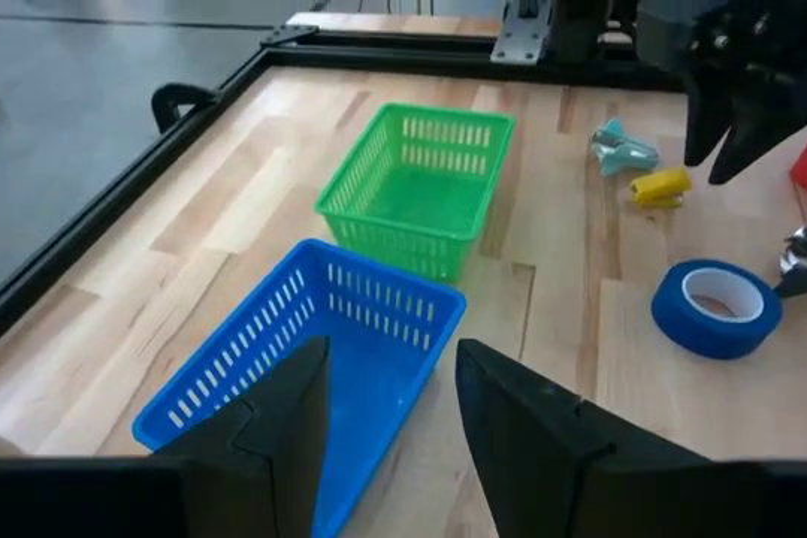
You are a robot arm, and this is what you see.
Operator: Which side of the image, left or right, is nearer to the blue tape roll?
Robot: right
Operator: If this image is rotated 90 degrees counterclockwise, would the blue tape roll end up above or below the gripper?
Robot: above
